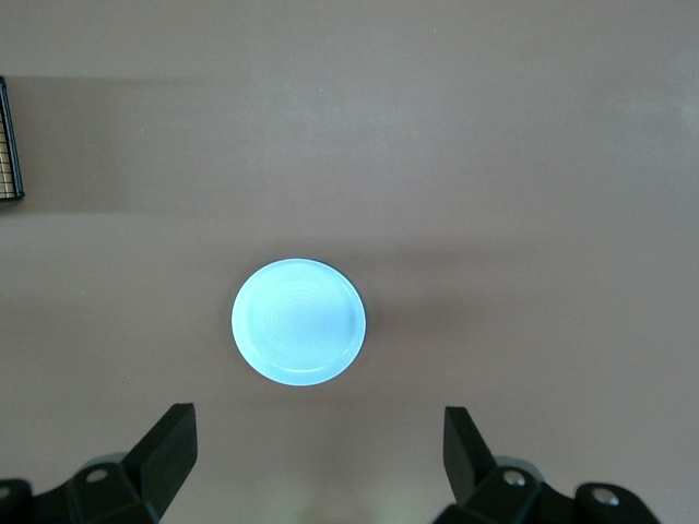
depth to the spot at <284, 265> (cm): 58.4
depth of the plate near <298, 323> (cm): 60.1
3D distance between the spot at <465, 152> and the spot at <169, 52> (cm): 40.6
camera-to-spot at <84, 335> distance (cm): 61.3
